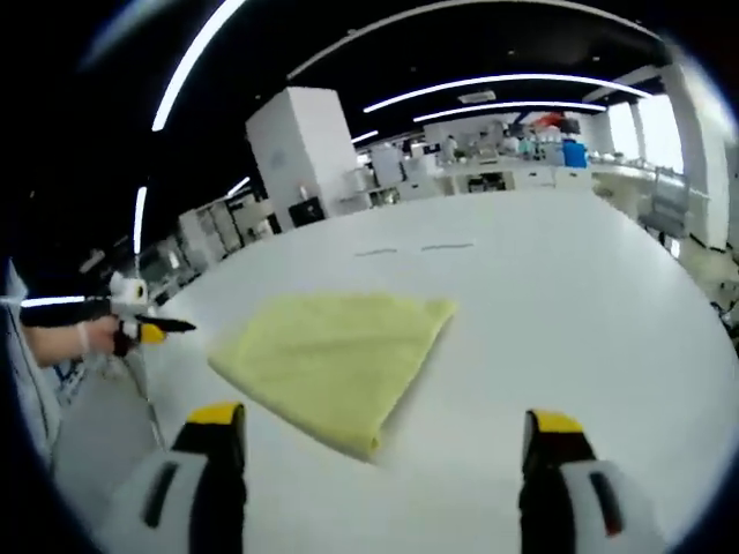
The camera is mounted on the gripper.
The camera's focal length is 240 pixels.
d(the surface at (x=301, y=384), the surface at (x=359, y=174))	2.766 m
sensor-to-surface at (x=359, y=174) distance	2.552 m
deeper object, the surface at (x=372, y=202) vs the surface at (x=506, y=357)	The surface at (x=372, y=202)
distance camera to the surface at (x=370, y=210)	1.116 m
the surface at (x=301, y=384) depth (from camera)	0.234 m
